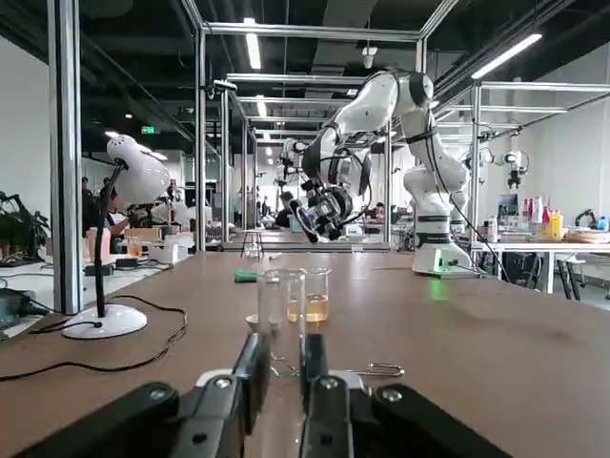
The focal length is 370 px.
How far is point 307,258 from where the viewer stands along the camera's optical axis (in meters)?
1.772

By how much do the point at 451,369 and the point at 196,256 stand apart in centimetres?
152.4

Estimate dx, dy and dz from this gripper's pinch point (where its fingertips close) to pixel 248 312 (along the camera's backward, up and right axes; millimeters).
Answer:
(-647, -119, -118)

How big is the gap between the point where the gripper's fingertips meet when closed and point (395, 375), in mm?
381

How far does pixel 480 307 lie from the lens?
0.852 metres

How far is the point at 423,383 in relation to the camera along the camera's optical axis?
47.0 cm

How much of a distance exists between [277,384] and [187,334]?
56.6cm

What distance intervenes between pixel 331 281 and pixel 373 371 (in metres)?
0.671

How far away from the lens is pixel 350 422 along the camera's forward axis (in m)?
0.087

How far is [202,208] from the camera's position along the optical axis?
197.5 cm

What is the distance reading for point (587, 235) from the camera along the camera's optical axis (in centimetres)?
283.1

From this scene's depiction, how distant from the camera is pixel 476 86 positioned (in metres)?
2.736

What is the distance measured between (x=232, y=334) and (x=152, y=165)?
0.377m

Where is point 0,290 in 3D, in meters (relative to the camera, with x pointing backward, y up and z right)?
(-0.740, -0.114, -0.618)

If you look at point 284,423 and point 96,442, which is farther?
point 284,423

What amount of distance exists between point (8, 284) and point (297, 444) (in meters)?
1.328

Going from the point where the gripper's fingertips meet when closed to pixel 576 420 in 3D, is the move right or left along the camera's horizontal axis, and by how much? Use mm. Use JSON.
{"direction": "right", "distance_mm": 292}

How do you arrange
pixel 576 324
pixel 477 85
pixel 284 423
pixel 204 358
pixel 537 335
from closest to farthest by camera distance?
1. pixel 284 423
2. pixel 204 358
3. pixel 537 335
4. pixel 576 324
5. pixel 477 85

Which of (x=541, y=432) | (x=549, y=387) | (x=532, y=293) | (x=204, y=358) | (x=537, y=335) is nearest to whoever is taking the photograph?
(x=541, y=432)

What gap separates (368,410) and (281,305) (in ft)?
0.156

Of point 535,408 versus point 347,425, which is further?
point 535,408

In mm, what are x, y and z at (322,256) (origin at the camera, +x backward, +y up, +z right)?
(-1863, -110, 80)

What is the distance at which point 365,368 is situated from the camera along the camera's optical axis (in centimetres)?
51.2

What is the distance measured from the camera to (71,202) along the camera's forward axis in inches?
29.16

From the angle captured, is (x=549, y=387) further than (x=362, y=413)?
Yes

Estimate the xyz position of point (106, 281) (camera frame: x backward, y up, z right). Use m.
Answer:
(-1.198, -0.152, -0.653)

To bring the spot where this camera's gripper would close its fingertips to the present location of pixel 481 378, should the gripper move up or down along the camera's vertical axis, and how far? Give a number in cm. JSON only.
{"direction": "down", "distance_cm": 13.9}
